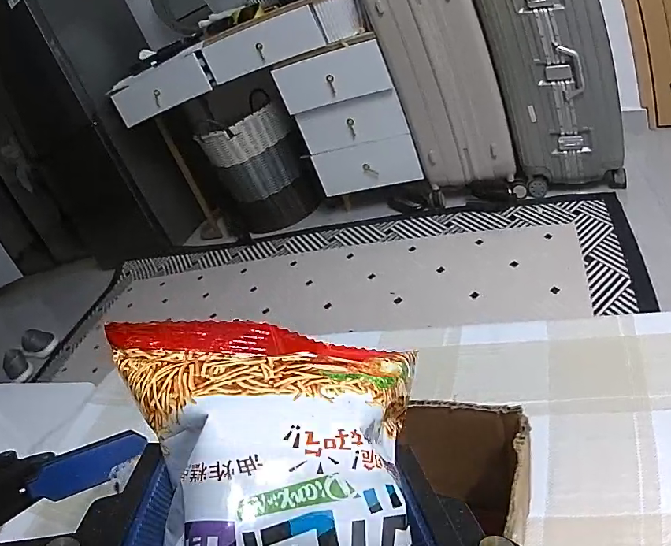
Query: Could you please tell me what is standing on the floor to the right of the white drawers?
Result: Two large suitcases are standing to the right of the white drawers.
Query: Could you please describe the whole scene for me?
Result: In the foreground, a shiny snack bag printed with noodle-like strands sits between the jaws of a gripper, with an open cardboard box on a checked tablecloth close by. Behind the table, a patterned rug with a black-and-white border lies on the floor. Further back are a white desk with drawers, a woven basket and two large suitcases.
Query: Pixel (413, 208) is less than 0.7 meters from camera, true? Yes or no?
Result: No.
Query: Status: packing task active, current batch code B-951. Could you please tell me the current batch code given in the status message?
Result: B-951
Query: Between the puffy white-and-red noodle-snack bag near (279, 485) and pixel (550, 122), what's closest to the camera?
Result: The puffy white-and-red noodle-snack bag near (279, 485).
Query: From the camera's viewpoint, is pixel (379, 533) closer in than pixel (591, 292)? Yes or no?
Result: Yes.
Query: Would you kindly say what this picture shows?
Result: A gripper with blue parts is at a snack bag above a table with a checked cloth, with furniture and suitcases in the room behind.
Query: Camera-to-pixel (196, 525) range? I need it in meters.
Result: Approx. 0.08 meters.
